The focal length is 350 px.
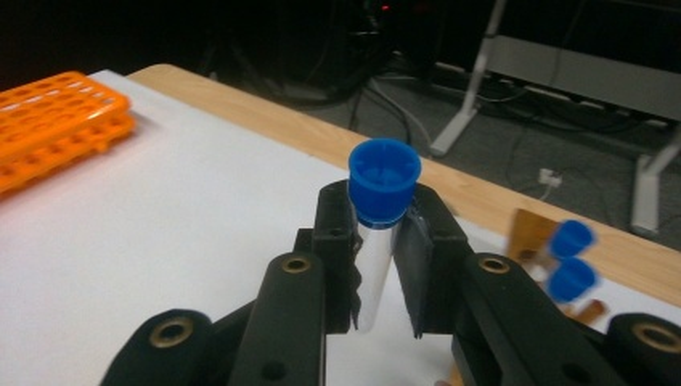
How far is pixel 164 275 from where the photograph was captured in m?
0.286

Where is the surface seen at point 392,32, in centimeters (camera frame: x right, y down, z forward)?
(29.4, -88.3, 193.0)

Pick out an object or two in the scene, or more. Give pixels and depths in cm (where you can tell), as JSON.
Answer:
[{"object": "wooden rack", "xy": [532, 230], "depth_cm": 22.2}, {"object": "blue cap", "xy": [383, 188]}]

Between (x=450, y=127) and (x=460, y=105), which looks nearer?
(x=450, y=127)

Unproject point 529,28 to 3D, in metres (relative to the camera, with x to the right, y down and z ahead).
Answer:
(0.806, -0.698, 1.474)

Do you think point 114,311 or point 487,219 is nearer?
point 114,311

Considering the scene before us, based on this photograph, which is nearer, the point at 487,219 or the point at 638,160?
the point at 487,219

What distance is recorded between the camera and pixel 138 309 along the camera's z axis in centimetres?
26.4

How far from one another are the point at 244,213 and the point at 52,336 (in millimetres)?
168

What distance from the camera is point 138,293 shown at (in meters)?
0.273

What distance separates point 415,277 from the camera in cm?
8.3

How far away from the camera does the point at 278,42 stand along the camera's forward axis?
1482 millimetres

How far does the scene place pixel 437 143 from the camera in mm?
1476

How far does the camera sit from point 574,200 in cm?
129.9

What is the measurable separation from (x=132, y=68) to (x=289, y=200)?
48.75 inches

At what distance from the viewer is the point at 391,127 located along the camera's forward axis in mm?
1615

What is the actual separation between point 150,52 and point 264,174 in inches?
48.27

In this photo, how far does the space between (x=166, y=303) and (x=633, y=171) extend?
178.9cm
